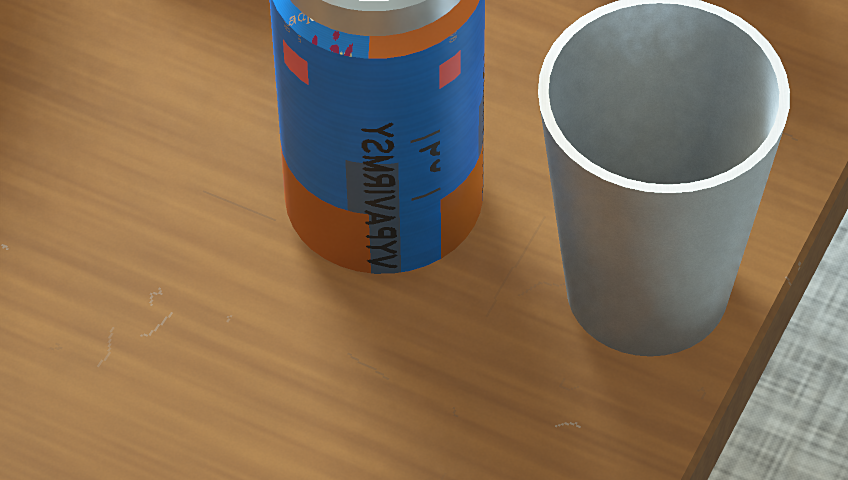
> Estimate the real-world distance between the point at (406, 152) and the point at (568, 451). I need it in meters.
0.104
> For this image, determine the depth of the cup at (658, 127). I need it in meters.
0.974
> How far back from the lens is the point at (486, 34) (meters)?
1.057
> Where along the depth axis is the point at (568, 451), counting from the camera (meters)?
0.963
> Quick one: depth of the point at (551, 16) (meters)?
1.062
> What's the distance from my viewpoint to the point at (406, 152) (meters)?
0.945
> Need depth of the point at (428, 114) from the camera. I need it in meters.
0.934
